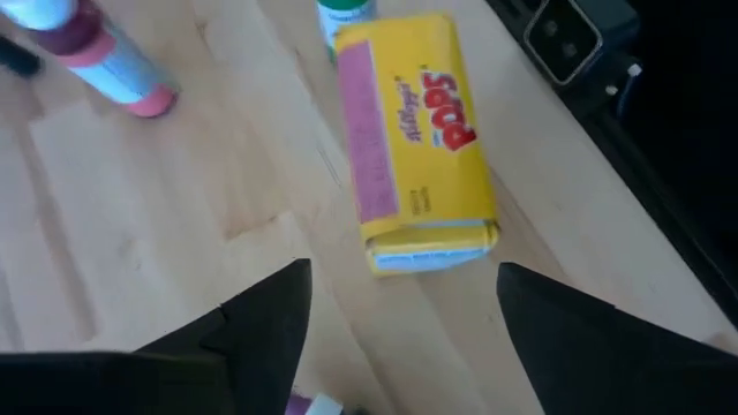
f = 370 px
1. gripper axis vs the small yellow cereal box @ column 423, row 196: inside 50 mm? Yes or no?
Yes
